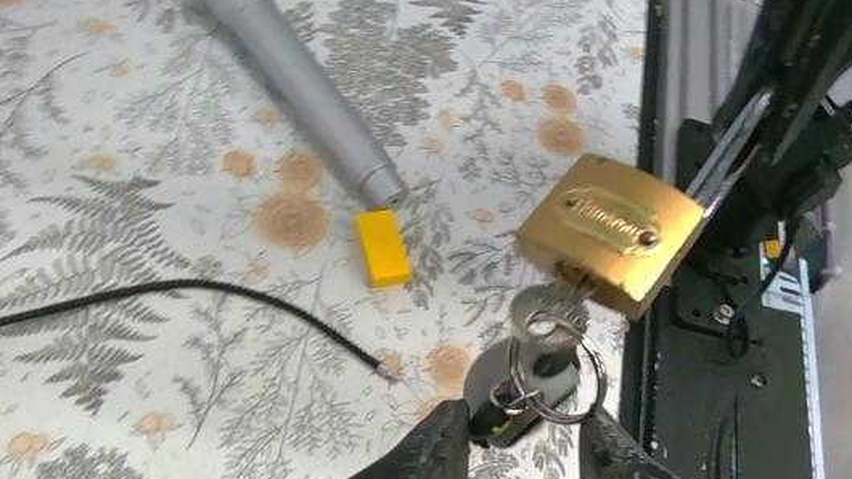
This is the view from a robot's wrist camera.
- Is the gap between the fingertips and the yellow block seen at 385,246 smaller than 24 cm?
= No
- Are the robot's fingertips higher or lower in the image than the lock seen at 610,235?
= Lower
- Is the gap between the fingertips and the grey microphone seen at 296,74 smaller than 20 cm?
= No
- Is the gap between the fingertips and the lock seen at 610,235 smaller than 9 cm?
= Yes
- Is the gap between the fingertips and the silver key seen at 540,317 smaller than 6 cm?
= Yes
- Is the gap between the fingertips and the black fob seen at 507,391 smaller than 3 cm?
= Yes
